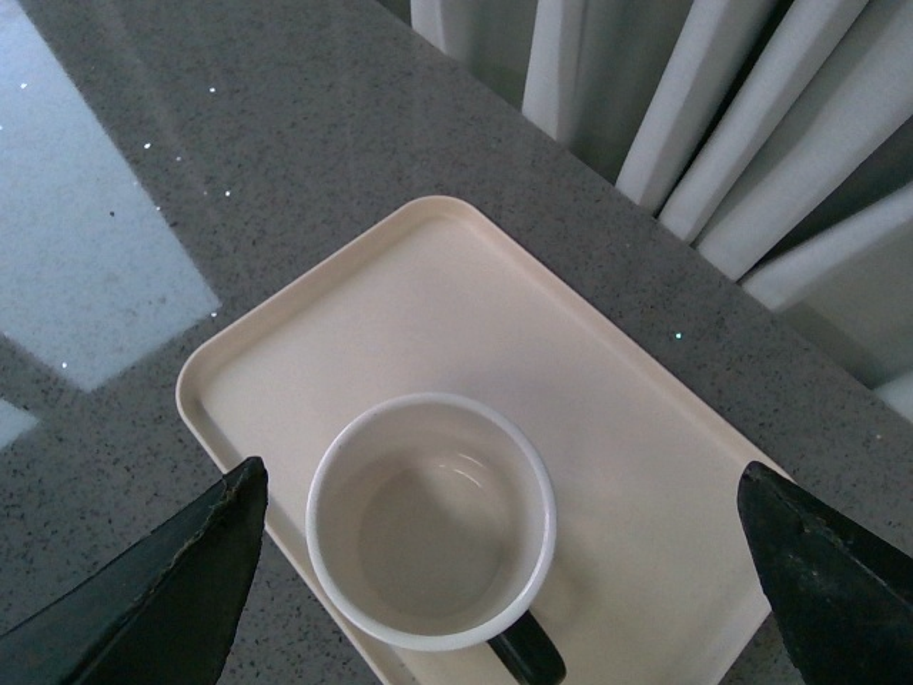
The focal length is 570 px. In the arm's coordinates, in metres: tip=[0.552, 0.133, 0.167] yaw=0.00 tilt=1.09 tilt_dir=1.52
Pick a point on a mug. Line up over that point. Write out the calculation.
Mug: at (430, 520)
Going straight down, the gripper lands at: (430, 619)
Offset right in the picture ≈ -0.003 m
Offset up in the picture ≈ 0.046 m
Picture right, in the arm's axes = (cos(yaw), sin(yaw)) = (cos(0.00), sin(0.00)) = (1.000, 0.000)
Picture up, in the arm's axes = (-sin(yaw), cos(yaw)) = (0.000, 1.000)
Move = offset right * picture right + offset up * picture up = -0.003 * (1.000, 0.000) + 0.046 * (0.000, 1.000) = (-0.003, 0.046) m
Target = tip + move = (0.552, 0.133) + (-0.003, 0.046) = (0.549, 0.179) m
Distance to move = sqrt((-0.003)^2 + 0.046^2) = 0.046 m
Lined up to begin with (within 0.02 m)? 0.046 >= 0.02, so no
